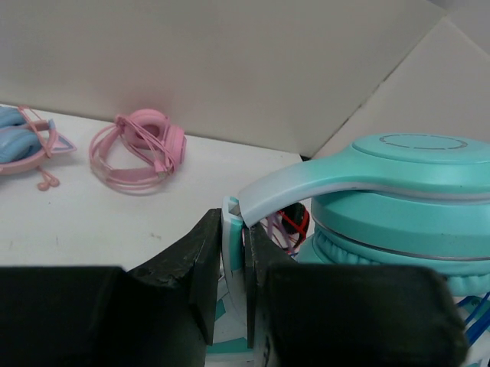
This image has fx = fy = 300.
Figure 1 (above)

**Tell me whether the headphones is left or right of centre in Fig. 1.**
left

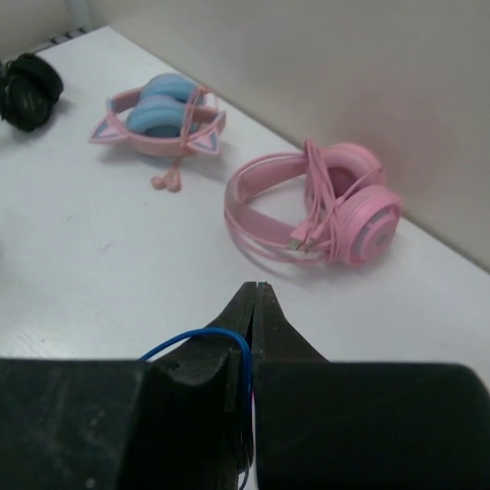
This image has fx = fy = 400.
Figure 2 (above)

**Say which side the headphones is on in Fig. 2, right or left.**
right

